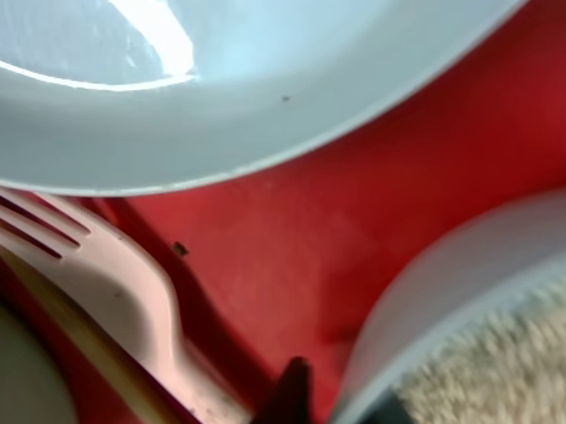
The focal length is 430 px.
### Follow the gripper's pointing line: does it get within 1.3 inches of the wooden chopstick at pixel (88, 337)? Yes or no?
no

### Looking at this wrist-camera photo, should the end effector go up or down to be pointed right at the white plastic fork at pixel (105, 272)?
up

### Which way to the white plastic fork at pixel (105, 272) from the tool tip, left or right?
left

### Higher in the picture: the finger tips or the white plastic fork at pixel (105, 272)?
the white plastic fork at pixel (105, 272)

